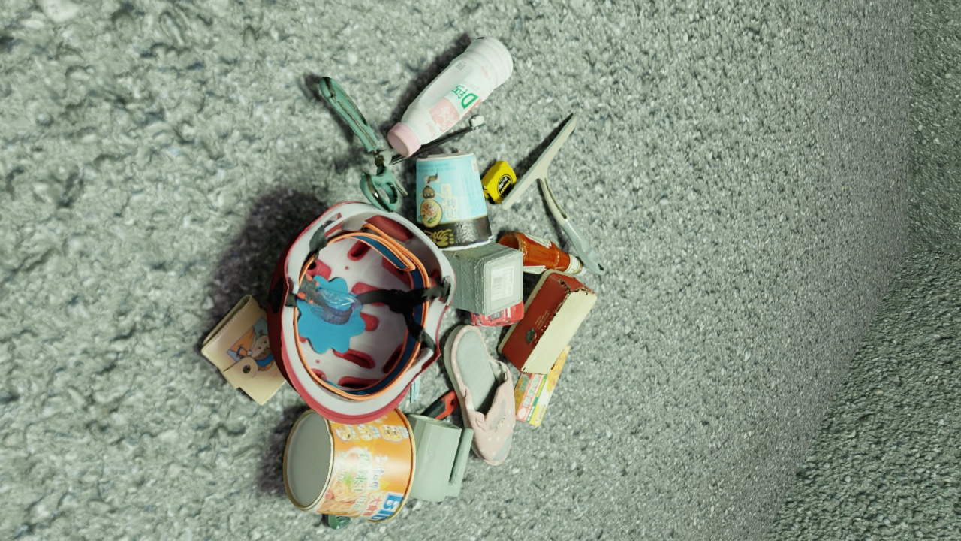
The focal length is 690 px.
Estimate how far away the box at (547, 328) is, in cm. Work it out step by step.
Edge pixels: (575, 277), (515, 368)
True size ≈ 17.6 cm
Size in the image = √((575 - 515)² + (368 - 277)²) = 109 px
Distance = focal length · true size / size in the image = 690 · 17.6 / 109 = 111.4 cm
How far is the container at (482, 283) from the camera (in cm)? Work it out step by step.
Edge pixels: (444, 254), (522, 254)
True size ≈ 11.1 cm
Size in the image = 522 - 444 = 78 px
Distance = focal length · true size / size in the image = 690 · 11.1 / 78 = 98.2 cm
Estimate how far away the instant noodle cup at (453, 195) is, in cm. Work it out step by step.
Edge pixels: (453, 153), (453, 249)
True size ≈ 12.7 cm
Size in the image = 249 - 153 = 96 px
Distance = focal length · true size / size in the image = 690 · 12.7 / 96 = 91.3 cm
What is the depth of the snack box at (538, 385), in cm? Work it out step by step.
Edge pixels: (568, 346), (536, 425)
True size ≈ 15.2 cm
Size in the image = √((568 - 536)² + (425 - 346)²) = 85 px
Distance = focal length · true size / size in the image = 690 · 15.2 / 85 = 123.4 cm
